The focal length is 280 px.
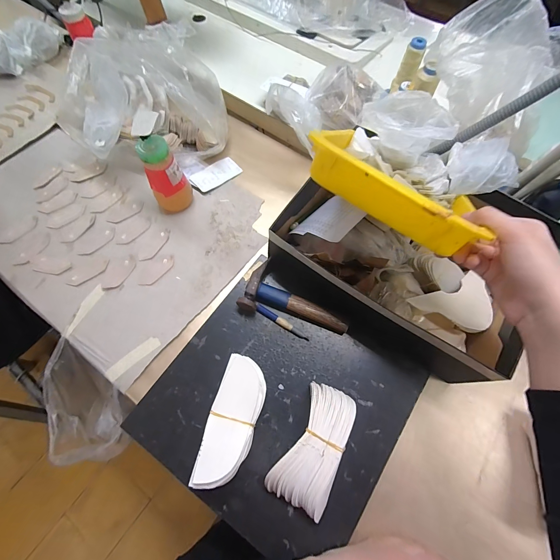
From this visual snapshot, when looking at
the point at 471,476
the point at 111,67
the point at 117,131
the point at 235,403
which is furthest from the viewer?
the point at 117,131

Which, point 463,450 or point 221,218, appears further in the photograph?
point 221,218

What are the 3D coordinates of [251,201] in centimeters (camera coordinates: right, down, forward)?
(-5.4, -14.7, 53.1)

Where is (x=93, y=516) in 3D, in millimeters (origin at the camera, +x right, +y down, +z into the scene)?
(-604, 769, 915)

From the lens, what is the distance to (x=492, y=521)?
0.348 m

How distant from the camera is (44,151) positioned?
1.857ft

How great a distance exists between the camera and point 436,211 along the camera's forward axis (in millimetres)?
239

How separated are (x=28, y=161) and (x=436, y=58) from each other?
76.4cm

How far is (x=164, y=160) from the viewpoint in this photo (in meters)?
0.432

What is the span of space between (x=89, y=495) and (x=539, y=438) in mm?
1221

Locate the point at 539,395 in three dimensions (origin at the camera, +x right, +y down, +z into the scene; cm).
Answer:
(22.8, 10.1, 24.8)

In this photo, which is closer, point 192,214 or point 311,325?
point 311,325

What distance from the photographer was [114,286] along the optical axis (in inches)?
18.11

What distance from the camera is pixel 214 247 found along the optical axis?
49.4 centimetres

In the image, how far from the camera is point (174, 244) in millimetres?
495

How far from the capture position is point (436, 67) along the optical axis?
0.447 meters

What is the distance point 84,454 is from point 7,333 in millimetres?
319

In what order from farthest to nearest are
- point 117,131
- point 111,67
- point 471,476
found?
point 117,131 → point 111,67 → point 471,476

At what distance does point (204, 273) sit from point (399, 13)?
825 mm

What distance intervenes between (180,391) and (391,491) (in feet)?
0.979

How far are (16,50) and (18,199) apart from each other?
1.334 ft

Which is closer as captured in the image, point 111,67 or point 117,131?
point 111,67

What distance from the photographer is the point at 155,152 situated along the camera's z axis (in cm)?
42.1
